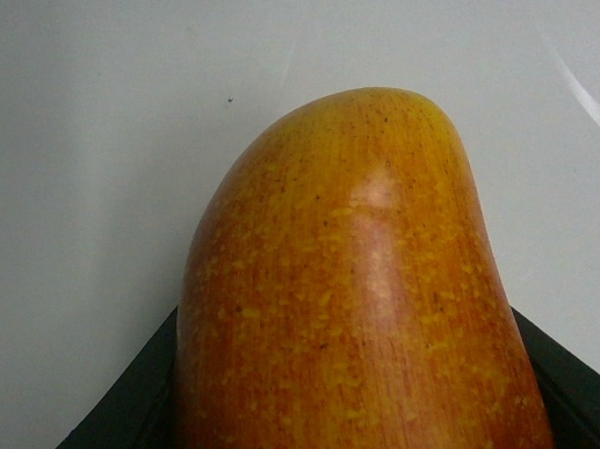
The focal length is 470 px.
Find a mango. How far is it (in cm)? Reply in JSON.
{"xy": [353, 301], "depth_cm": 5.9}
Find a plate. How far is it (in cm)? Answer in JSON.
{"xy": [87, 93], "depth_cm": 13.2}
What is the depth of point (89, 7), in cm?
14.1
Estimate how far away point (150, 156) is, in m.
0.128
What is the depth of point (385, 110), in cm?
7.5
